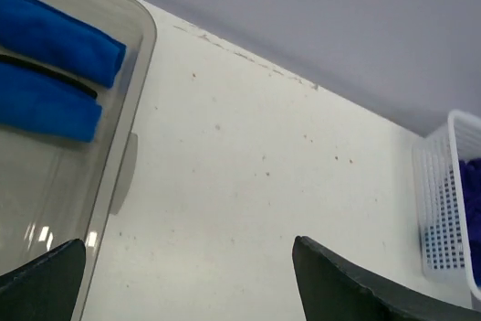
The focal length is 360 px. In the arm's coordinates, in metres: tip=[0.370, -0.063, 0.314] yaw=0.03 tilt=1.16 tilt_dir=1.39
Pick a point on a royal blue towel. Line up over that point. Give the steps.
Royal blue towel: at (22, 23)
Going straight down, the gripper lands at: (86, 267)
Gap right in the picture ≈ -0.100 m
Gap up in the picture ≈ 0.263 m
Picture right, in the arm's axes = (cos(yaw), sin(yaw)) = (cos(0.03), sin(0.03)) = (1.000, 0.030)
Picture up, in the arm's axes = (-sin(yaw), cos(yaw)) = (-0.030, 1.000)
Move = gap right * picture right + gap up * picture up = -0.100 * (1.000, 0.030) + 0.263 * (-0.030, 1.000) = (-0.108, 0.260) m
Goal = tip + move = (0.370, -0.063) + (-0.108, 0.260) = (0.262, 0.197) m
Distance to move = sqrt((-0.108)^2 + 0.260^2) = 0.282 m
Lined up before the move (within 0.02 m)? 0.282 >= 0.02, so no
